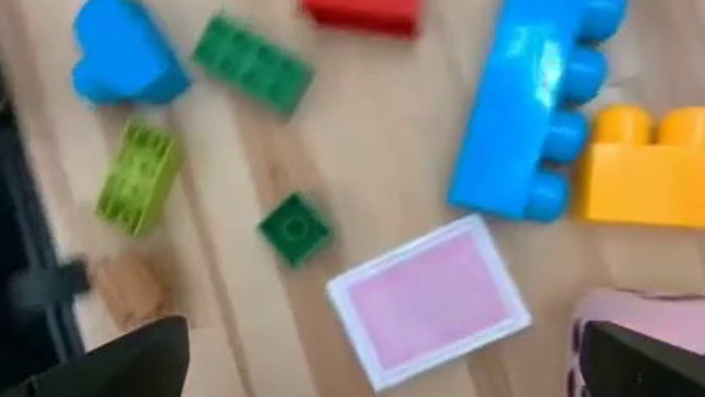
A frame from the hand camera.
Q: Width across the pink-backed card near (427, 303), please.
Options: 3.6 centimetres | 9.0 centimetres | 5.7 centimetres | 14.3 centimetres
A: 9.0 centimetres
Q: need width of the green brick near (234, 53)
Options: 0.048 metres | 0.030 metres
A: 0.030 metres
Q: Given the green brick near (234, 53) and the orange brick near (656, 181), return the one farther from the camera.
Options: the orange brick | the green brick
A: the green brick
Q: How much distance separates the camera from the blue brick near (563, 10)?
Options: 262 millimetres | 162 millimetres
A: 262 millimetres
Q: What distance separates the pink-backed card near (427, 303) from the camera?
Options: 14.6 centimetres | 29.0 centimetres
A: 29.0 centimetres
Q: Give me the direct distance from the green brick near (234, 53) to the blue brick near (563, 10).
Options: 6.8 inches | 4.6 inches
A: 6.8 inches
